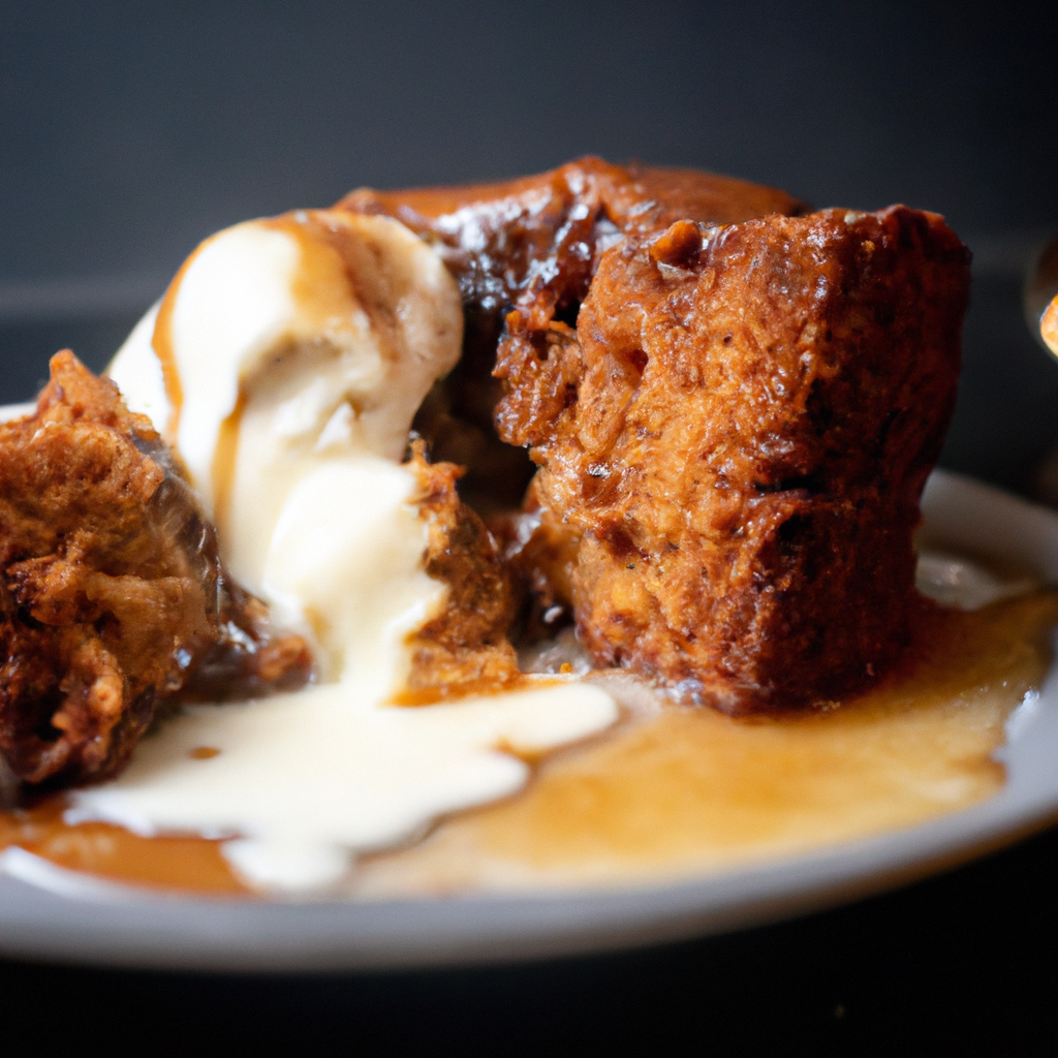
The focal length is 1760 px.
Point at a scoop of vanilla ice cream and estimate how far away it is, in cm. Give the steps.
Position in the image: (320, 549)
Endpoints: (289, 216), (337, 882)
Span in pixels = sqrt((337 - 289)**2 + (882 - 216)**2) = 668 px
Actual span ~ 8.2 cm
Distance from the camera = focal length * actual span / span in pixels = 1760 * 8.2 / 668 = 21.6 cm
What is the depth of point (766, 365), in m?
0.196
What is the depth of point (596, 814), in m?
0.185
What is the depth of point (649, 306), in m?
0.205
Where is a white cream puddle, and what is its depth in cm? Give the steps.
Position in the image: (334, 773)
Endpoints: (67, 819), (613, 721)
Span in pixels = sqrt((613 - 67)**2 + (819 - 721)**2) = 555 px
Actual span ~ 6.1 cm
Distance from the camera = focal length * actual span / span in pixels = 1760 * 6.1 / 555 = 19.3 cm
